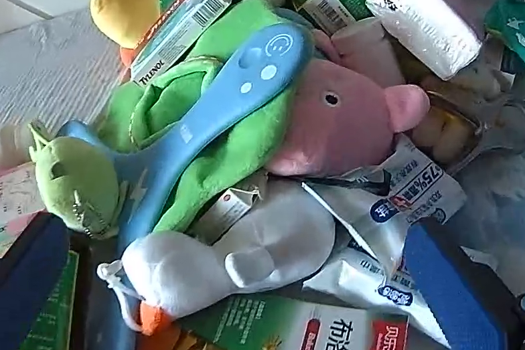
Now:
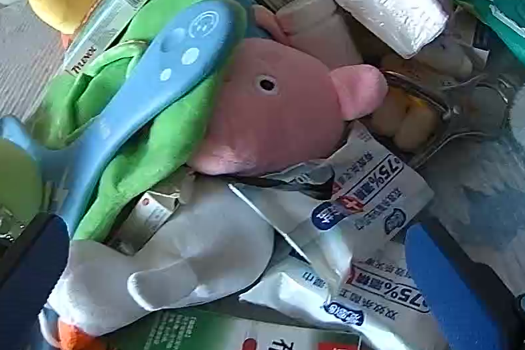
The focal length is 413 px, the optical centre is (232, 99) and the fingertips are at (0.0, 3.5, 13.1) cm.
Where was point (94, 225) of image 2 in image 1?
[178, 218]
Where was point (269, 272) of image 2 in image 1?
[331, 260]
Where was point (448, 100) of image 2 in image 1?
[479, 117]
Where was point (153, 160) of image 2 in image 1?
[237, 160]
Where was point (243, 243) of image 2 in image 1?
[314, 233]
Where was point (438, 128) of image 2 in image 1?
[471, 141]
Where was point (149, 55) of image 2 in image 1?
[227, 71]
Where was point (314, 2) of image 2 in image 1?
[365, 28]
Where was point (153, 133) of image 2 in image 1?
[233, 138]
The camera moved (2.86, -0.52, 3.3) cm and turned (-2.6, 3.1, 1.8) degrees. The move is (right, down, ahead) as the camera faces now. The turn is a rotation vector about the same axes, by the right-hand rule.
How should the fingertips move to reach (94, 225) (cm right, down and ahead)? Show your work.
Same point in image 1: (178, 218)
Lens distortion: too large to triangulate
Depth ~ 19.2 cm
Right of the camera ~ -6.9 cm
Down from the camera ~ 6.3 cm
From the fingertips = (right, down, depth) - fingertips = (-6.9, 6.3, 19.2) - (0.0, 3.5, 13.1) = (-6.9, 2.8, 6.1) cm
Between the fingers? no
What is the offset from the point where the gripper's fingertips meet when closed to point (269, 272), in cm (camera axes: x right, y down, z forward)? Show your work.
Same point in image 1: (331, 260)
Lens distortion: too large to triangulate
Depth ~ 19.1 cm
Right of the camera ~ 1.8 cm
Down from the camera ~ 8.5 cm
From the fingertips = (right, down, depth) - fingertips = (1.8, 8.5, 19.1) - (0.0, 3.5, 13.1) = (1.8, 5.0, 6.0) cm
Between the fingers? no
